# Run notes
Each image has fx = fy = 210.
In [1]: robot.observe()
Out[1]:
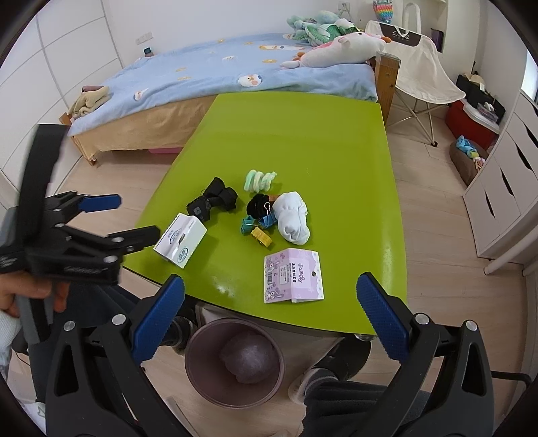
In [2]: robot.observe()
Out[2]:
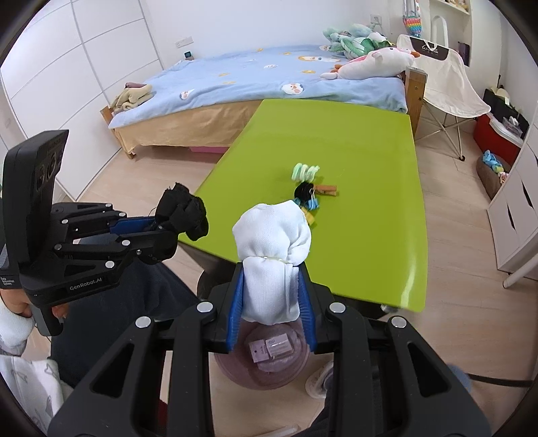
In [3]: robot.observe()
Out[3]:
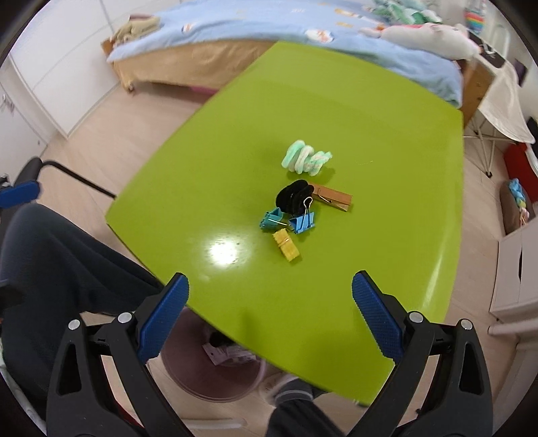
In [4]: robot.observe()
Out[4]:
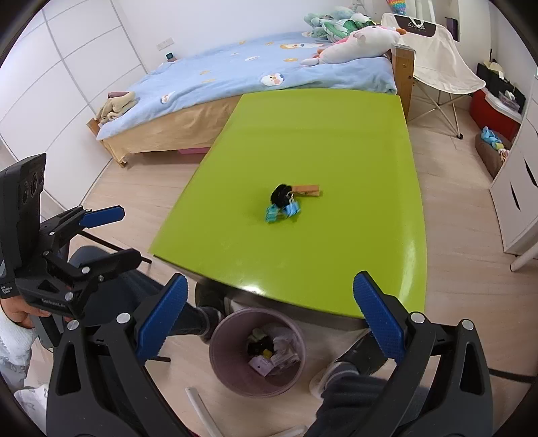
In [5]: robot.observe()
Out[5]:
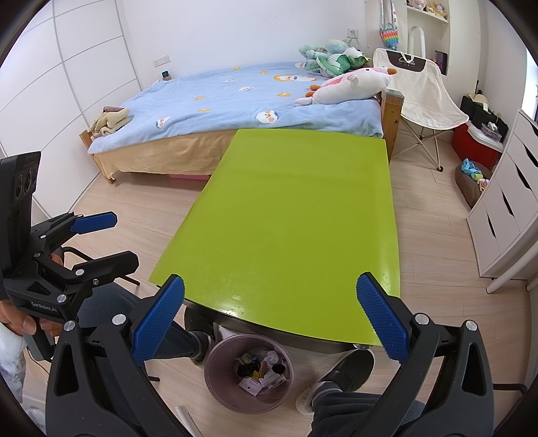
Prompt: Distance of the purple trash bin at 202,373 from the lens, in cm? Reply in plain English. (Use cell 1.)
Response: The purple trash bin at 202,373 sits 36.1 centimetres from the camera.

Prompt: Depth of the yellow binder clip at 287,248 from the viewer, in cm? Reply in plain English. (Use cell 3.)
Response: The yellow binder clip at 287,248 appears at a camera distance of 17.9 centimetres.

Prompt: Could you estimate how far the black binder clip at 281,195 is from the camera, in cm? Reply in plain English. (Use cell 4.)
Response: From the lens, the black binder clip at 281,195 is about 29.4 centimetres away.

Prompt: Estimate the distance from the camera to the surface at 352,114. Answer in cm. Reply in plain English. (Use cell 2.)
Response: The distance between the camera and the surface at 352,114 comes out to 51.4 centimetres.

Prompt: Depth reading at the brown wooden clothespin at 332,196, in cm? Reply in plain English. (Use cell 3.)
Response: Relative to the camera, the brown wooden clothespin at 332,196 sits at a depth of 20.2 centimetres.

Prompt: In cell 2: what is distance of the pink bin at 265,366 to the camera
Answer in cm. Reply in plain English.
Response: The pink bin at 265,366 lies at roughly 46.9 centimetres from the camera.

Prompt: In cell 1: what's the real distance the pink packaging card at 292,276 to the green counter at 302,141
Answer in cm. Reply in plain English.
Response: Between the pink packaging card at 292,276 and the green counter at 302,141, the distance is 28.0 centimetres.

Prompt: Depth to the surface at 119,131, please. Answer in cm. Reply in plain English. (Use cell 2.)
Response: The camera sees the surface at 119,131 at a depth of 117.3 centimetres.

